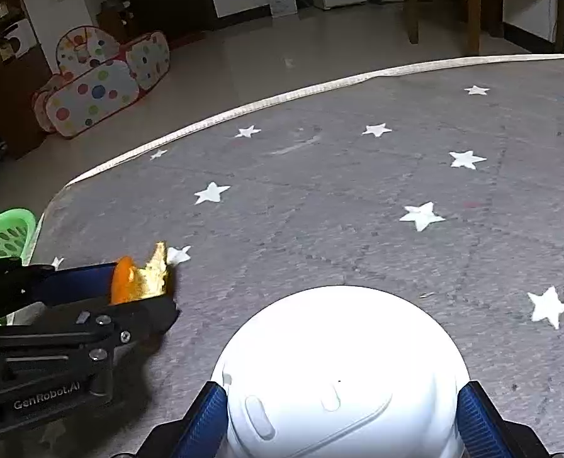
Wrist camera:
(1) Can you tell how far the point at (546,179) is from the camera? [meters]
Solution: The camera is 0.219 m from the point at (546,179).
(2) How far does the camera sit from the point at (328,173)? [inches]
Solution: The camera is 10.5 in from the point at (328,173).
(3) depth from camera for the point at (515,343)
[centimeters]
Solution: Estimated at 14.5 cm.
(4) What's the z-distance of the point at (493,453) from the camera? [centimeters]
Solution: Somewhere near 7.0 cm.
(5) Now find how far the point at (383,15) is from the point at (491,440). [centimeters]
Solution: Somewhere around 402.5 cm.
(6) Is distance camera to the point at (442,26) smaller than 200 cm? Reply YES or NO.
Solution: NO
